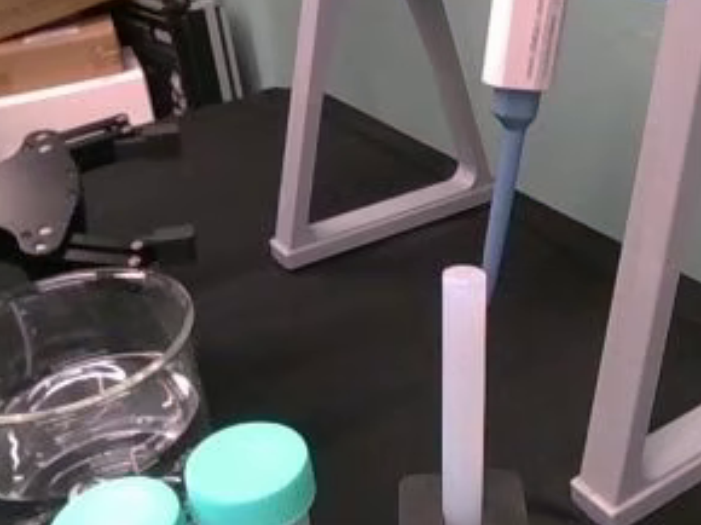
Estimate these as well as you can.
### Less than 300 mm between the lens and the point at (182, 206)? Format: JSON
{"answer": false}

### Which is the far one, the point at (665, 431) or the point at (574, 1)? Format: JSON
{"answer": "point at (574, 1)"}

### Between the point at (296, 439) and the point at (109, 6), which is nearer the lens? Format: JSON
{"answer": "point at (296, 439)"}

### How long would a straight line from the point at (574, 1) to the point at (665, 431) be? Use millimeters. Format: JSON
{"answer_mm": 621}

